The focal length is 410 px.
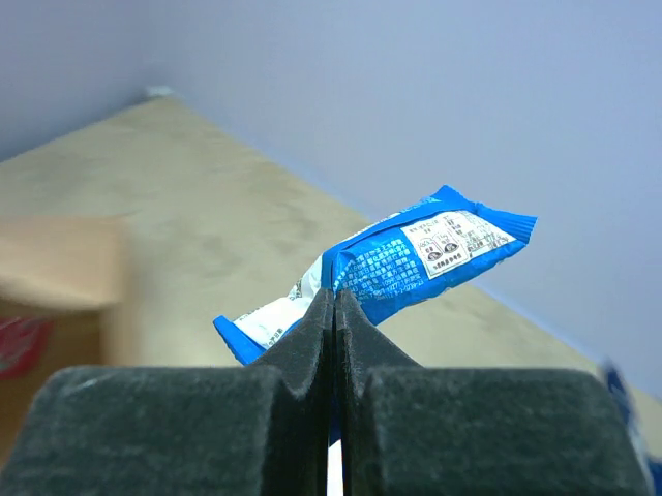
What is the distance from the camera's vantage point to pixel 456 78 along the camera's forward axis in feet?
1.847

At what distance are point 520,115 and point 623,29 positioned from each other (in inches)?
5.40

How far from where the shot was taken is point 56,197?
1.994 feet

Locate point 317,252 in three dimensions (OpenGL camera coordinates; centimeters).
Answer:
(-3.5, 0.2, -68.1)

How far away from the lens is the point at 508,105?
1.809ft

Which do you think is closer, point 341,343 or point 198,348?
point 341,343

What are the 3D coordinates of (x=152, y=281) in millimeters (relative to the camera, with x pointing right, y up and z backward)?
(-259, -39, -565)

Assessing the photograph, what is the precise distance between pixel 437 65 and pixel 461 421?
61.6 cm

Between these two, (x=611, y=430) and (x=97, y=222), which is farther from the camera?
(x=97, y=222)

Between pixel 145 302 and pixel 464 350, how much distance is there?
0.476 meters

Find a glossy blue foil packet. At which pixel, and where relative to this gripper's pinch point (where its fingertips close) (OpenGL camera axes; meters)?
[414,262], offset (0.030, 0.012, -0.004)

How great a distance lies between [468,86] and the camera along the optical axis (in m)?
0.561

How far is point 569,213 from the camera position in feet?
1.942

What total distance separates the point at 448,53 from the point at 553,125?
172 mm

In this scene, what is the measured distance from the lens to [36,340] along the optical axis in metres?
0.468

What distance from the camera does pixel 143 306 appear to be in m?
0.539

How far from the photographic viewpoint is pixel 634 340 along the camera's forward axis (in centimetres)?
65.7

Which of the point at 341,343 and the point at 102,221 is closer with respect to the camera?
the point at 341,343
